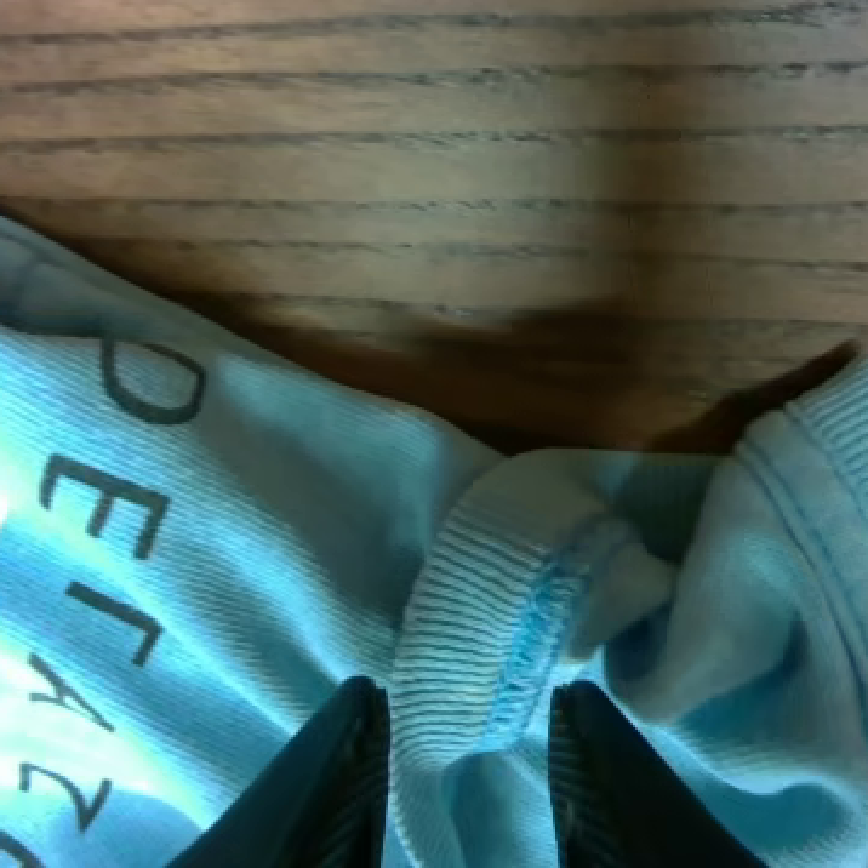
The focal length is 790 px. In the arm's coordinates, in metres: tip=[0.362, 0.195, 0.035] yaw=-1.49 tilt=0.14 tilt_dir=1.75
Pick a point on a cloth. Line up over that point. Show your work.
Cloth: at (76, 534)
Spot straight below the gripper: (475, 662)
Error right in the image ~ -0.066 m
Error up in the image ~ 0.005 m
Image right, in the arm's axes = (cos(yaw), sin(yaw)) = (cos(-1.49), sin(-1.49)) = (0.081, -0.997)
Image up, in the arm's axes = (-sin(yaw), cos(yaw)) = (0.997, 0.081)
Move = error right * image right + error up * image up = -0.066 * (0.081, -0.997) + 0.005 * (0.997, 0.081) = (0.000, 0.066) m
Goal = tip + move = (0.362, 0.195) + (0.000, 0.066) = (0.362, 0.261) m
Distance to move = sqrt(0.000**2 + 0.066**2) = 0.066 m
Lined up to begin with (within 0.02 m)? 0.066 >= 0.02, so no
